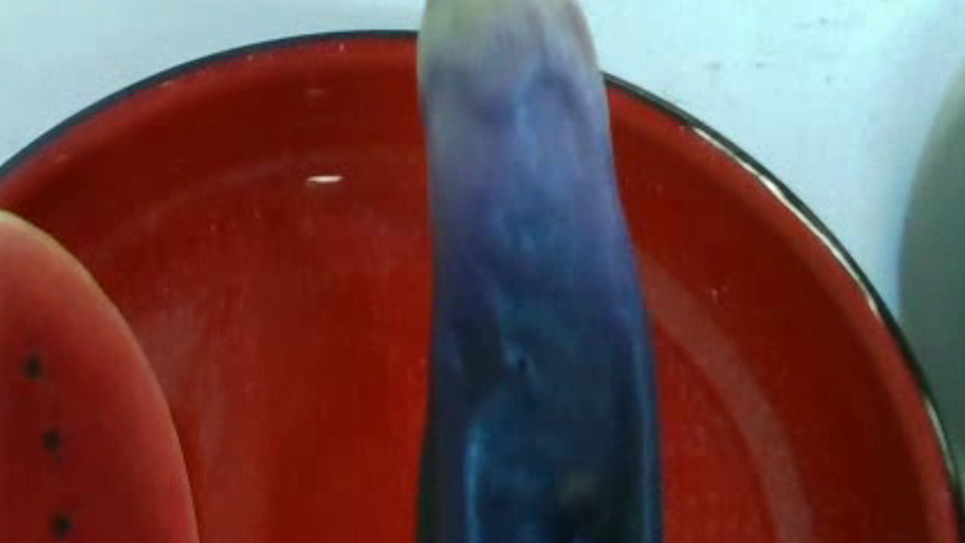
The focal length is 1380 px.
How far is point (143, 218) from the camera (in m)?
0.332
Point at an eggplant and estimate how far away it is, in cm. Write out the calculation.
Pixel: (535, 463)
Edge pixels: (432, 374), (655, 367)
Apparent size = √((655 - 432)² + (374 - 367)²) = 223 px
Actual size ≈ 2.5 cm
Depth = focal length × actual size / apparent size = 1380 × 2.5 / 223 = 15.5 cm
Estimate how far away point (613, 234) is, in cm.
16.1
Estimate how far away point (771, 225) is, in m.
0.292
